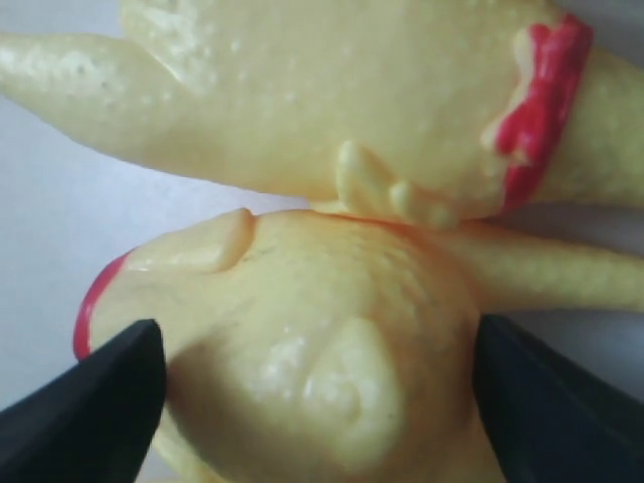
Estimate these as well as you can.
the small rubber chicken seen at x=428, y=113 distance (gripper tips) (cm): 6
